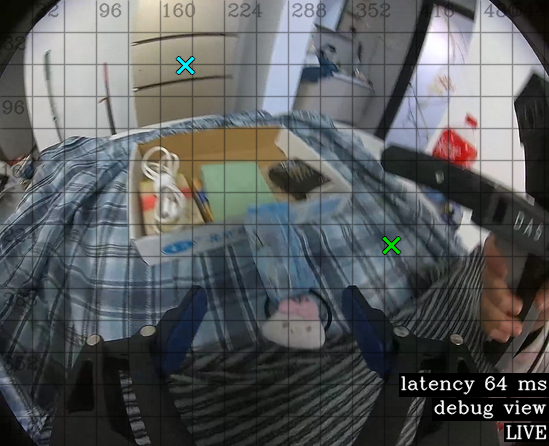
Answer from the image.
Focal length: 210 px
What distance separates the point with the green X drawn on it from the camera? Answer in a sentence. The scene depth at the point with the green X drawn on it is 25.0 centimetres.
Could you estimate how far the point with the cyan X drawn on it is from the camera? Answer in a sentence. The estimated depth of the point with the cyan X drawn on it from the camera is 71.1 centimetres.
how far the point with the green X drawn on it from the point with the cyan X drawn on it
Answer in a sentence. The real-world distance between the point with the green X drawn on it and the point with the cyan X drawn on it is approximately 110.2 centimetres.
